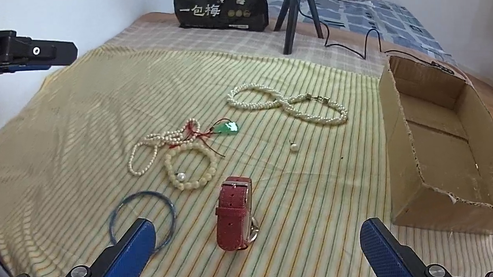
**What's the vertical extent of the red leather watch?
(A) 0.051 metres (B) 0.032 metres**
A

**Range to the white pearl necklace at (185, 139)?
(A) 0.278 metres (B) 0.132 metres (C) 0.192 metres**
A

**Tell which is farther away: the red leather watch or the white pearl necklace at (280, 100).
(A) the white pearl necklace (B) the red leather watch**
A

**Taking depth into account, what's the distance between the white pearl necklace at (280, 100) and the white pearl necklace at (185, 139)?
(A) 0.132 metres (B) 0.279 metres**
A

